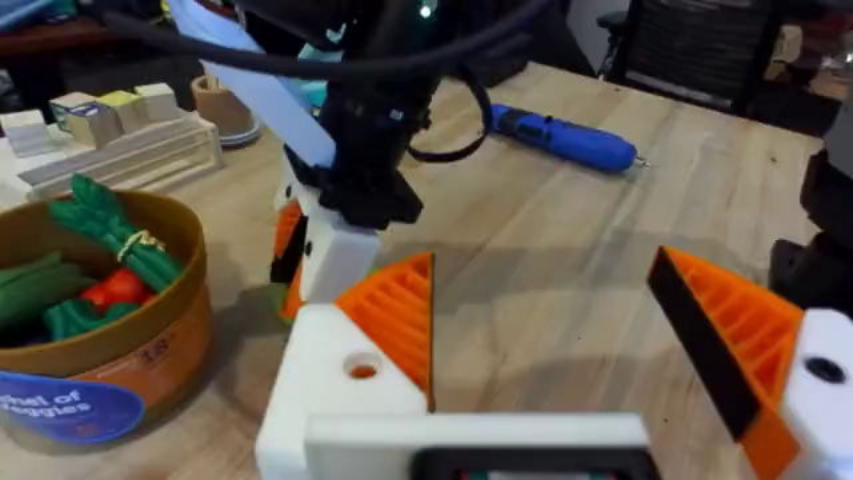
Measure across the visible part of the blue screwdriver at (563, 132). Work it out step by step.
Physical size ~ 4.3 cm
Edges: (558, 154), (567, 121)
Apparent size = sqrt((567 - 558)**2 + (154 - 121)**2) = 34 px
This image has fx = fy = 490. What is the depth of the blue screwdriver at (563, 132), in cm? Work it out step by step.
Distance = focal length * physical size / apparent size = 490 * 4.3 / 34 = 62.0 cm
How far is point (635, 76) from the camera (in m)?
1.656
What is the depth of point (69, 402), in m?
0.245
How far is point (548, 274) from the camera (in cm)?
44.8
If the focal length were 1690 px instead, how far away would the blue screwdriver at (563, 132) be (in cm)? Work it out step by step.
Distance = focal length * physical size / apparent size = 1690 * 4.3 / 34 = 213.7 cm
